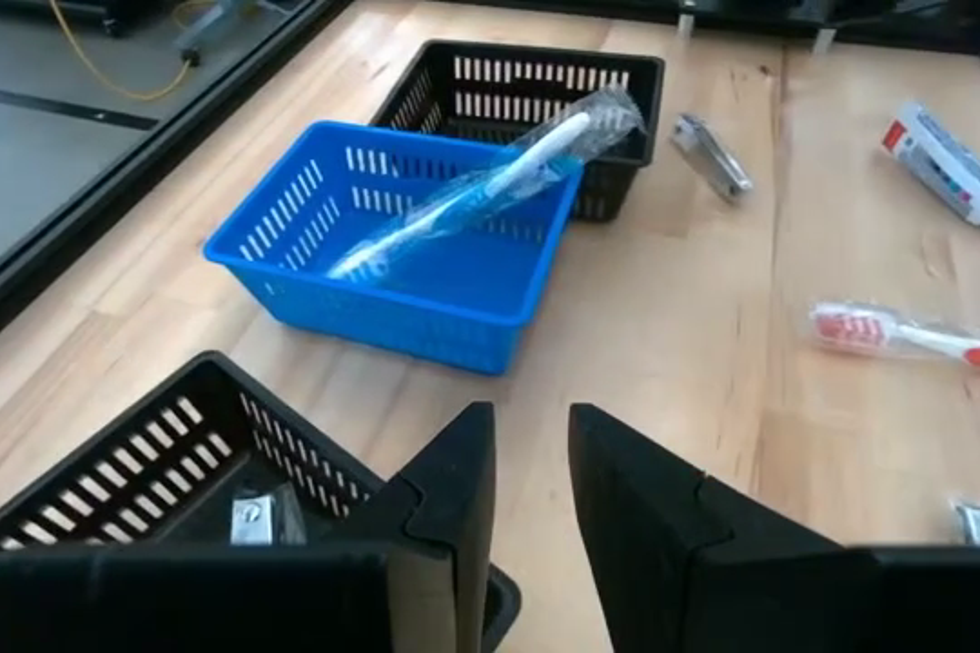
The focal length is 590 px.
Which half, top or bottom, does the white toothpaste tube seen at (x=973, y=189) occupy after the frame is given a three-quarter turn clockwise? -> top
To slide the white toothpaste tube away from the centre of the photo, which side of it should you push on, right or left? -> left
